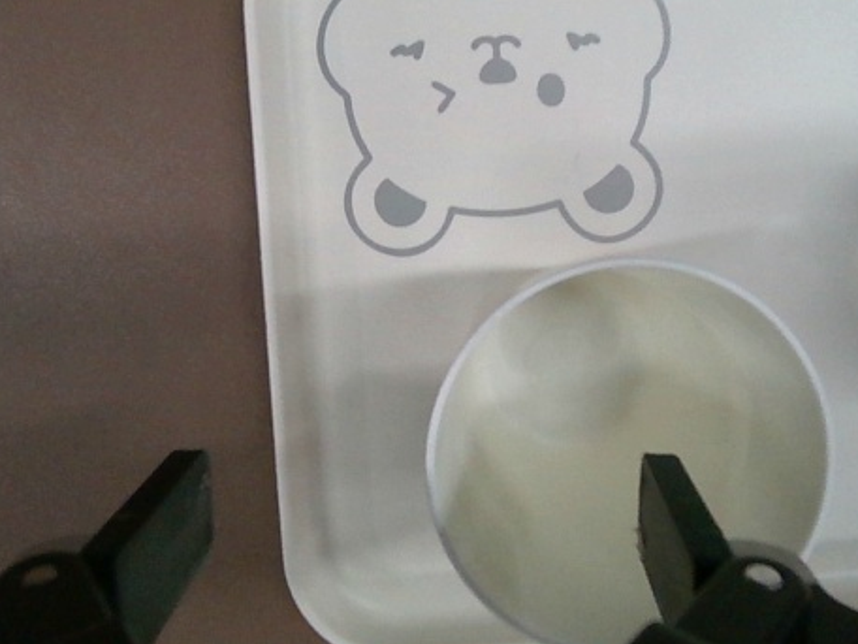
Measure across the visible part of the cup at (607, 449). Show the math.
Actual size: about 8.2 cm
Edges: (443, 541), (797, 345)
Size in pixels = sqrt((797 - 443)^2 + (541 - 345)^2) = 405 px
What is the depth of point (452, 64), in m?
0.21
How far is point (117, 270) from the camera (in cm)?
21.6
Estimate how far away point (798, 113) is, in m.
0.22
